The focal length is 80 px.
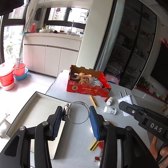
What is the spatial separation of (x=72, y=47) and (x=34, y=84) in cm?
89.5

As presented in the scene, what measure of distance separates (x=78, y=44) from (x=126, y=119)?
1.097 meters

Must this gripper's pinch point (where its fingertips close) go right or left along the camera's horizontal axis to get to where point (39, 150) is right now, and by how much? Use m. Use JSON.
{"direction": "left", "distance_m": 0.017}

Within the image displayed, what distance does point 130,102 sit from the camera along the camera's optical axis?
146 mm

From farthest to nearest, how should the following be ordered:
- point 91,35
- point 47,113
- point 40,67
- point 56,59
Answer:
1. point 40,67
2. point 56,59
3. point 91,35
4. point 47,113

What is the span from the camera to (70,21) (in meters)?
1.294

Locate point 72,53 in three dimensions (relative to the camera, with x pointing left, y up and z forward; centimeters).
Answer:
(17.6, 48.2, 115.8)

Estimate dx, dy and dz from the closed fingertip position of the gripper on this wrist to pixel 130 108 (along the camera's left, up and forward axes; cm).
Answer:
(-10.6, -0.3, 0.3)

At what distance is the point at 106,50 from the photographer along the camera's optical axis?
924 mm

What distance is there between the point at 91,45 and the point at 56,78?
0.689 metres

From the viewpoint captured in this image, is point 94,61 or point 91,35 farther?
point 94,61

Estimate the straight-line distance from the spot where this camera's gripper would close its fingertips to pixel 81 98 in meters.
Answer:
0.359

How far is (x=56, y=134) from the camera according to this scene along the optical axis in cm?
6.6

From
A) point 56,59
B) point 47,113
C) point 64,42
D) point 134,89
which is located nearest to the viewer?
point 47,113

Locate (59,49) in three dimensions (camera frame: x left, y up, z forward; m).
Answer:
(0.369, 0.548, 1.138)

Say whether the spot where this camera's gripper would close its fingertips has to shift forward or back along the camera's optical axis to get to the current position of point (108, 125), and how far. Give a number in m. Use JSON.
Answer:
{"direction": "back", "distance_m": 0.056}

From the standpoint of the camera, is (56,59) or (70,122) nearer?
(70,122)

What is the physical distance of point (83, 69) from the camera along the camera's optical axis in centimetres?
66.9

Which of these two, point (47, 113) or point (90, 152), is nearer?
point (90, 152)

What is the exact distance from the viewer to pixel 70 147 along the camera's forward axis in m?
0.232

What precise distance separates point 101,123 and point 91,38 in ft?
3.463

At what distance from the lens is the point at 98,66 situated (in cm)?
108.1

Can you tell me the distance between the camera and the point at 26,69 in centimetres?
125.6

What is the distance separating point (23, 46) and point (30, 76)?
650mm

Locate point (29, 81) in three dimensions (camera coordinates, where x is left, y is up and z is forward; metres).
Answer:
(0.968, 0.051, 1.182)

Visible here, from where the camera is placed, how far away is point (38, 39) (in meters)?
1.031

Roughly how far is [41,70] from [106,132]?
1.594 meters
